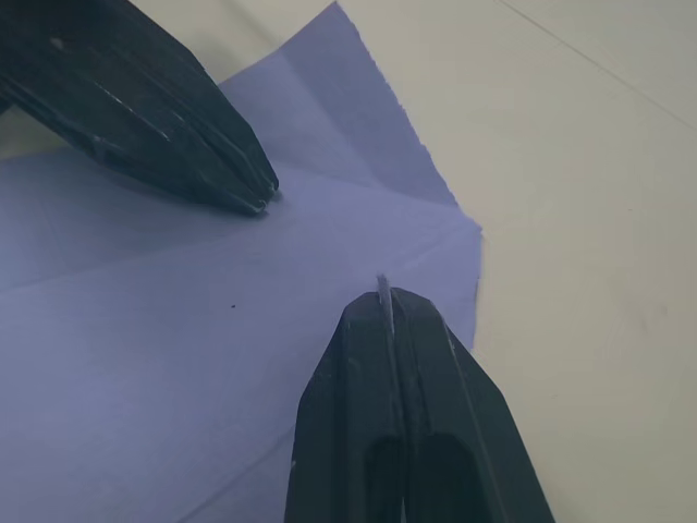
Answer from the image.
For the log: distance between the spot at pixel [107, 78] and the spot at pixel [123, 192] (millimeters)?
~28 millimeters
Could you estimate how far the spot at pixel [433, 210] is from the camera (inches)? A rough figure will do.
~5 inches
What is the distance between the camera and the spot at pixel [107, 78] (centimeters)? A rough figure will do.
~9 centimeters
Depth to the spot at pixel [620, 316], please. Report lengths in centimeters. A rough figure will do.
~12 centimeters
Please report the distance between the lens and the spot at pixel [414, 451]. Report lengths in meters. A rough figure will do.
~0.06 meters
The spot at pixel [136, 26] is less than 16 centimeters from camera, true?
yep
